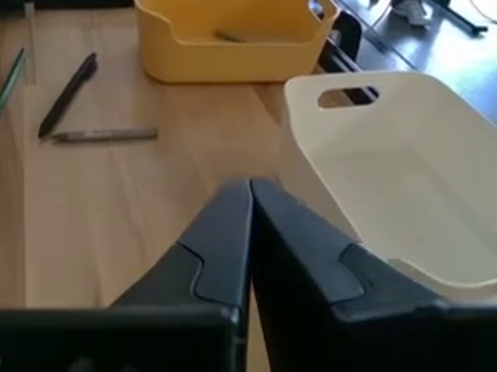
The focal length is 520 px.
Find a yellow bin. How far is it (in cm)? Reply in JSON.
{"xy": [229, 23], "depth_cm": 62.0}
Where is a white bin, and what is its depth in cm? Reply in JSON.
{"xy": [436, 181], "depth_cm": 41.6}
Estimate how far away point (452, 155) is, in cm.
40.4
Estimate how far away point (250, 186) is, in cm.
10.2
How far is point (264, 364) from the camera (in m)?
0.29
